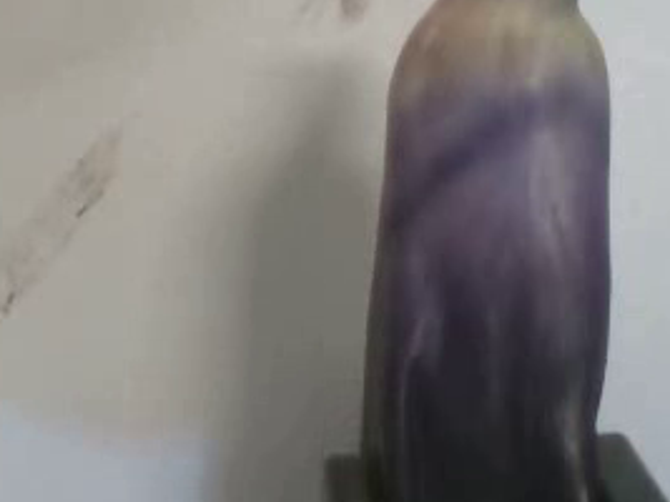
Quick one: depth of the eggplant at pixel (493, 307)?
Answer:
Its depth is about 163 millimeters.
What's the depth of the surface at (41, 407) in this frame?
Answer:
I'd say 238 millimeters.
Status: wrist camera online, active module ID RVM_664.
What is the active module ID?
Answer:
The active module ID is RVM_664.
Would you say the surface at (279, 362) sits under 100 millimeters away from the camera? (yes/no)
Answer:
no
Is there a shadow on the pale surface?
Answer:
Yes, there is.
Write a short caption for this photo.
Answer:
Close-up of an eggplant against a pale surface
How far back from the lens is the surface at (196, 357)?
Answer:
The surface at (196, 357) sits about 244 millimeters away.
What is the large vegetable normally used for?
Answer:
It is normally cooked and eaten as food.
